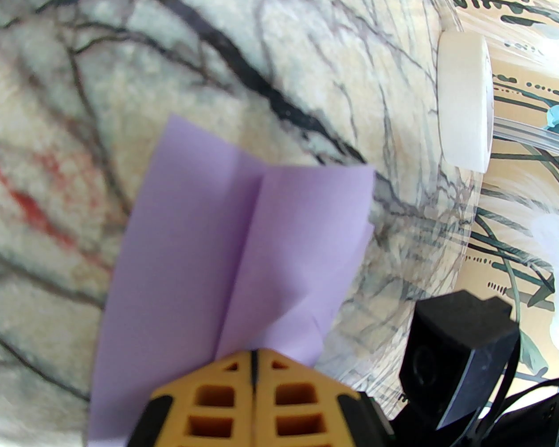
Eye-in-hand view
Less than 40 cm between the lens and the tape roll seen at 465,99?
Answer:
yes
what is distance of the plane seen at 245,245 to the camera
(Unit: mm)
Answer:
Roughly 79 mm.
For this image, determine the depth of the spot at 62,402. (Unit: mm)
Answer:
Roughly 48 mm from the viewpoint.
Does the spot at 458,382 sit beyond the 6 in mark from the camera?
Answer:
no
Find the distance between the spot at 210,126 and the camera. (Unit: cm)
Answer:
I'd estimate 6 cm.
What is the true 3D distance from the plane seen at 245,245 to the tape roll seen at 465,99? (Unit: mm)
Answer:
Just about 177 mm.
